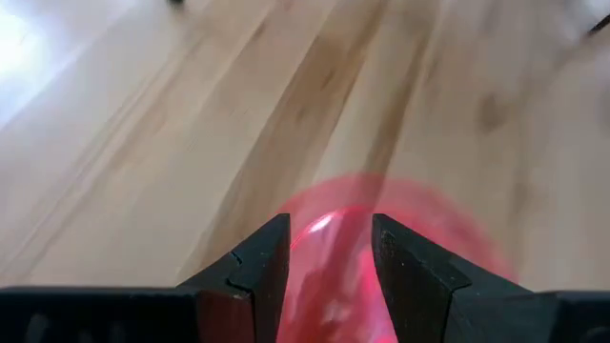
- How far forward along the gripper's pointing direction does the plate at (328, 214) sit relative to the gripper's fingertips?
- About 8.4 cm
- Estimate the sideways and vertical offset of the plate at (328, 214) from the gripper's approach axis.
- Right: 0.3 cm, then down: 3.9 cm
